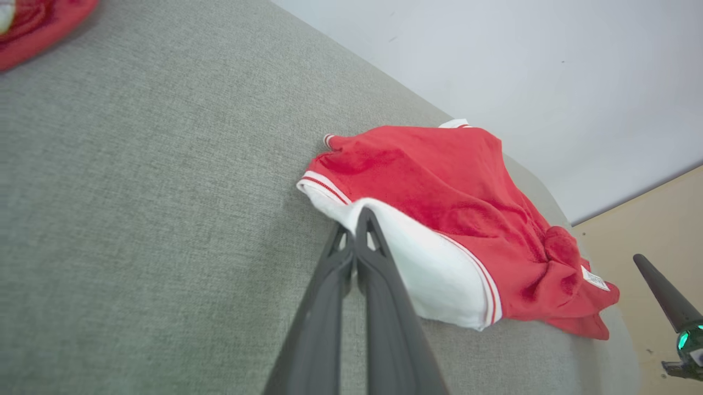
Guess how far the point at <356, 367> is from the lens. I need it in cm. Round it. 14 cm
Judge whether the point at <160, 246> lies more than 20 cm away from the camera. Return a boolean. false
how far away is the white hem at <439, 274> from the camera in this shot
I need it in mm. 136 mm
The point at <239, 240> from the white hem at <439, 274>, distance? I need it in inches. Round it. 4 in
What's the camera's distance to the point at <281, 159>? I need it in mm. 168 mm
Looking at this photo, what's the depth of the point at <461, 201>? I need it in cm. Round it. 21 cm
